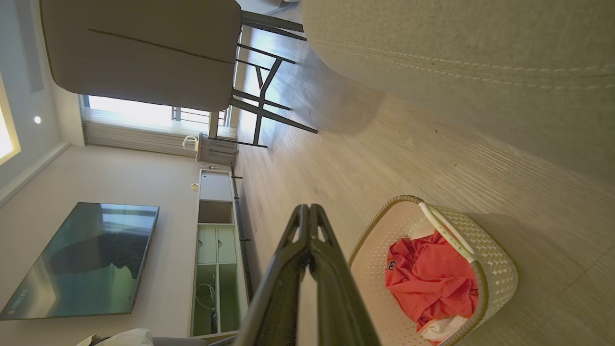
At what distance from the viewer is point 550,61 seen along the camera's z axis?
114 mm

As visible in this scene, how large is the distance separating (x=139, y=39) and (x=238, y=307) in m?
1.68

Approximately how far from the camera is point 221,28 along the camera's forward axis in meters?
0.81

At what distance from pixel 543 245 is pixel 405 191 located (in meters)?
0.28

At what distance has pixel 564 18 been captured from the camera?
0.10m

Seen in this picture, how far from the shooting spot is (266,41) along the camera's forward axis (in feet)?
7.01

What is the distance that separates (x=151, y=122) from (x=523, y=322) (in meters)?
3.78

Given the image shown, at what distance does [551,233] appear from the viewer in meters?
0.33

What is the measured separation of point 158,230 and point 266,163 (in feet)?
4.22

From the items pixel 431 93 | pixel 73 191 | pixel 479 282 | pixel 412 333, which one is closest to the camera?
pixel 431 93

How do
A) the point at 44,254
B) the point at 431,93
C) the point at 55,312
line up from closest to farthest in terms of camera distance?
the point at 431,93, the point at 55,312, the point at 44,254

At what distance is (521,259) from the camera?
0.36m

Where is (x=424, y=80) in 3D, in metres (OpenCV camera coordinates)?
(0.102, -0.078, 0.203)

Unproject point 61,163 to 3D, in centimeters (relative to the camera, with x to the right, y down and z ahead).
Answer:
(-287.5, -7.5, 266.8)

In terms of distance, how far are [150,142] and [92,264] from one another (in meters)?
1.79

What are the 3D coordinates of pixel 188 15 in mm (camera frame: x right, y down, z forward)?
(-375, -493, 738)

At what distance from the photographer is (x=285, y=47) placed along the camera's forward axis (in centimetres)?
172.1

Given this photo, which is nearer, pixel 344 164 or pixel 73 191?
pixel 344 164

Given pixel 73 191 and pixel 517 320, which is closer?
pixel 517 320

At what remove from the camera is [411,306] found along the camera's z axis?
1.456 feet

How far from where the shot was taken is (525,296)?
0.35 meters

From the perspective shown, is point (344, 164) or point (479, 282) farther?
point (344, 164)

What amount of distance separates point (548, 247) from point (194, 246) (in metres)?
2.02
